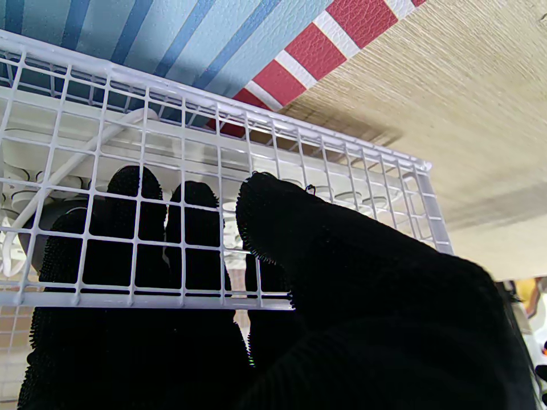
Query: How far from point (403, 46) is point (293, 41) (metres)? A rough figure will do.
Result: 0.05 metres.
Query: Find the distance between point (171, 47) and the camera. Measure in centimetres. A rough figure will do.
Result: 12 centimetres.
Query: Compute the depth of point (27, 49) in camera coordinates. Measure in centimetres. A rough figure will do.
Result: 9 centimetres.
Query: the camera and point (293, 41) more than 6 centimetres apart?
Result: Yep.
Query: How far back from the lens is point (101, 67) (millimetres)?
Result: 105 millimetres.
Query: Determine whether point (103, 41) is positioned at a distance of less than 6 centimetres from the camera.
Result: Nope.
